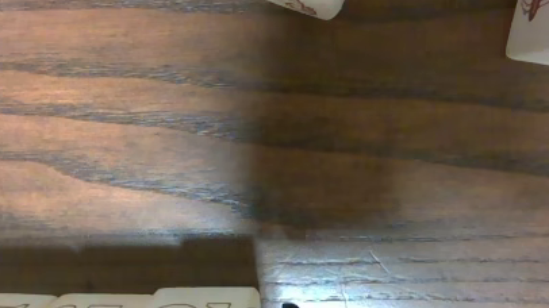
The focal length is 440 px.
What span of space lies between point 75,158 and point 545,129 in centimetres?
12.1

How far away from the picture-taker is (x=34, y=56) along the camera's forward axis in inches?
4.65

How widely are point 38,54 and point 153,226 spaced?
56 millimetres

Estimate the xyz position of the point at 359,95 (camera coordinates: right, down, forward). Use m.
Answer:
(0.021, -0.014, 0.110)

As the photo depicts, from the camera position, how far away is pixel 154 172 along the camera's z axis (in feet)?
0.39

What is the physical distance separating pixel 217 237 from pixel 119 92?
0.05 metres

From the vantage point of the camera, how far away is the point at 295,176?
0.373 feet

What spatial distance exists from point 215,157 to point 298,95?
2.7 cm

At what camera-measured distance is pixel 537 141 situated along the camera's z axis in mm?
106

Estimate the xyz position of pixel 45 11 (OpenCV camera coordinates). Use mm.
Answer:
(-61, -38, 116)

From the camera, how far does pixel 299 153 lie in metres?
0.11

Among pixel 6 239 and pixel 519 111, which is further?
pixel 6 239

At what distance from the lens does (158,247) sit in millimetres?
121

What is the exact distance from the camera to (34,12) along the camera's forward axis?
117mm

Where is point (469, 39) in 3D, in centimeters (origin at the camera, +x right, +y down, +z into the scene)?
(4.5, -2.6, 10.5)

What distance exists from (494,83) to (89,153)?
105 mm

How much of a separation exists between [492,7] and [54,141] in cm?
11.6

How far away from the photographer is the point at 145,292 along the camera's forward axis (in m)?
0.12

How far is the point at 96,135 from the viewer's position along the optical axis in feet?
0.39
